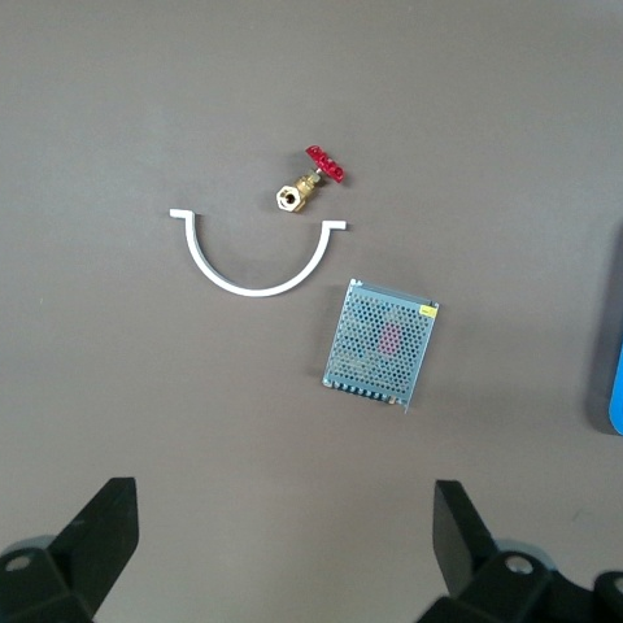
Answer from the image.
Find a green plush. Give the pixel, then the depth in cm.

Not in view

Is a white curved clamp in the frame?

Yes

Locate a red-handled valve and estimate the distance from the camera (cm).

(310, 179), 54.8 cm

